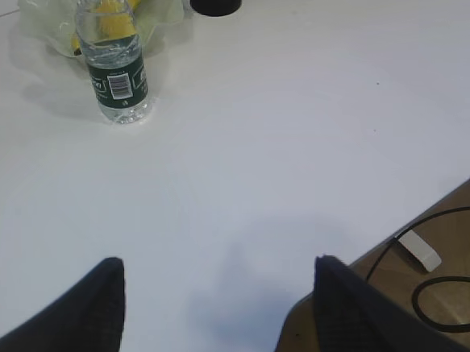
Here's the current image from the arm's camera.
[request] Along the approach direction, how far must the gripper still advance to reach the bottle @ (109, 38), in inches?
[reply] about 11.7 inches
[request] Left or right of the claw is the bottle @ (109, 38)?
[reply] left
